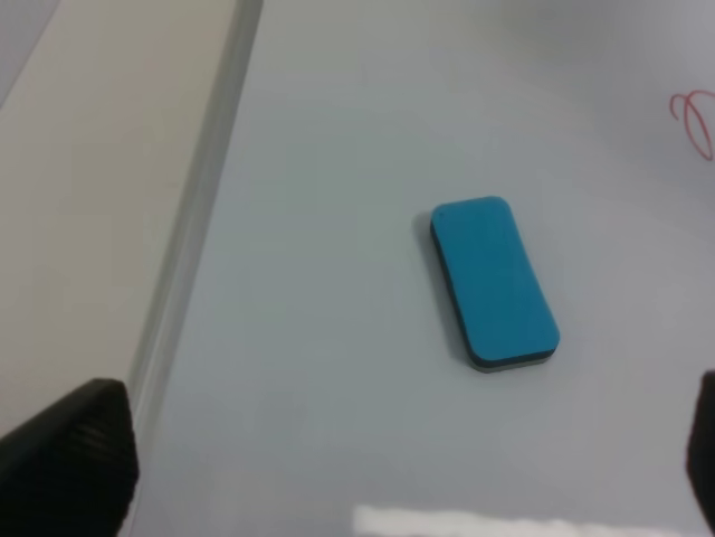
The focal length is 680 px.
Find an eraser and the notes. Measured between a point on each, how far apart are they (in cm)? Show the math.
Eraser: pixel (494, 280), depth ≈ 39.6 cm
Notes: pixel (695, 122), depth ≈ 47.0 cm
Gap in the image plane ≈ 18.5 cm
Depth gap = 47.0 - 39.6 = 7.4 cm
Straight-line distance = sqrt(gap in the image plane^2 + depth gap^2) = sqrt(18.5^2 + 7.4^2) = 19.9 cm
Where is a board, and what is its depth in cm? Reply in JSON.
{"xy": [334, 167], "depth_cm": 46.1}
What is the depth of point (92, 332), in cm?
41.2
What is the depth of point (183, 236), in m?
0.443
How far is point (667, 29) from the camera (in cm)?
51.2
